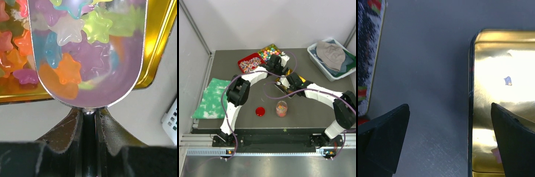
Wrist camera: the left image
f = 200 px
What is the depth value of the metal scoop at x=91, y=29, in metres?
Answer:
Maybe 0.107 metres.
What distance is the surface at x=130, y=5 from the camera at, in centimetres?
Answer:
About 10.3 centimetres from the camera.
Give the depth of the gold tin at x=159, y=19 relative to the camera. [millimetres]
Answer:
It's roughly 186 millimetres from the lens.
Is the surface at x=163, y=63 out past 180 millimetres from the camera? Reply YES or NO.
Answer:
YES
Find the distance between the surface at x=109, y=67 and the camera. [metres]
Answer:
0.114 metres, roughly.
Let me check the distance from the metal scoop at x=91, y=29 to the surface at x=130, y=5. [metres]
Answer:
I get 0.025 metres.
